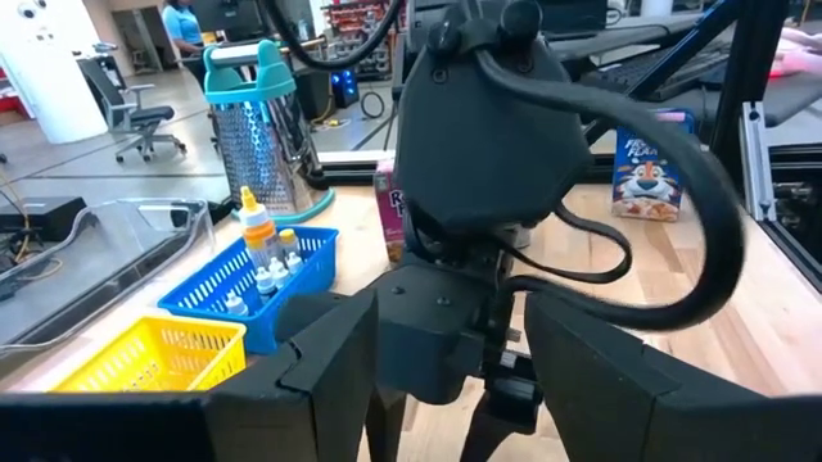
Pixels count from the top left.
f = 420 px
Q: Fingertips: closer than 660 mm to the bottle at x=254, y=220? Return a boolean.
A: true
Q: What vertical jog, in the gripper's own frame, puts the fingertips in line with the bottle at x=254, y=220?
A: down by 74 mm
